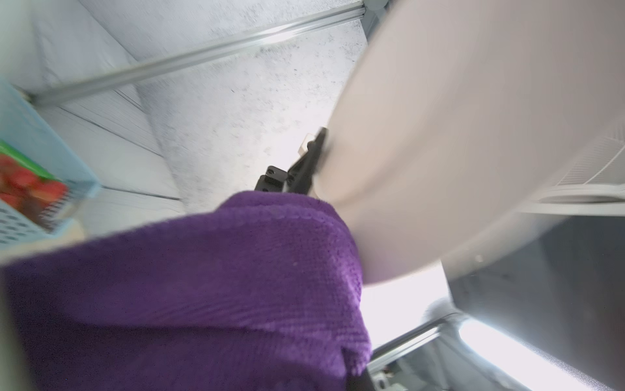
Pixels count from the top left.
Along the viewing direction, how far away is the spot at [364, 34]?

about 26.2 in

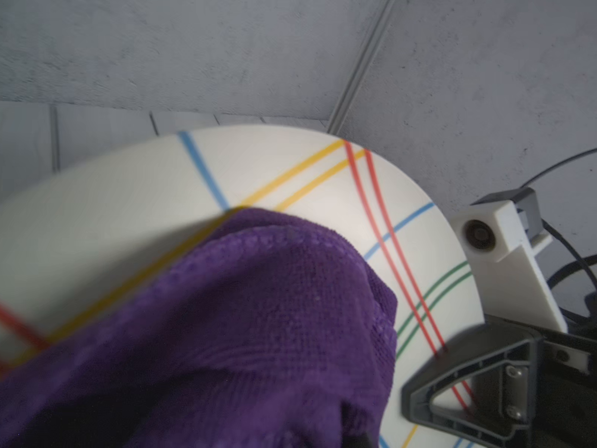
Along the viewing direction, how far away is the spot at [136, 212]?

about 2.5 in

